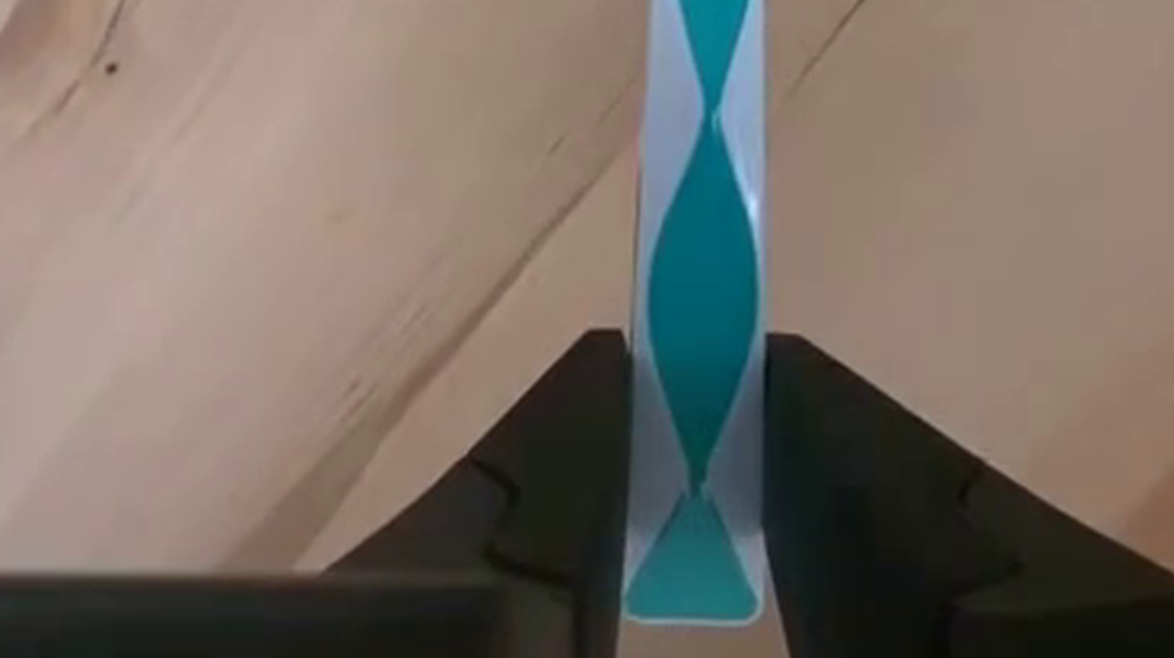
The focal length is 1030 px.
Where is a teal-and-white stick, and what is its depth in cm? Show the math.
Pixel: (695, 481)
Endpoints: (644, 123), (761, 123)
Size in pixels = 761 − 644 = 117 px
Real size ≈ 1.1 cm
Distance from the camera = focal length × real size / size in pixels = 1030 × 1.1 / 117 = 9.7 cm
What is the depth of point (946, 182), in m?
0.170
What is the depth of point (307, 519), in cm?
19.4
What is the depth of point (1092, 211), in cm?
17.1
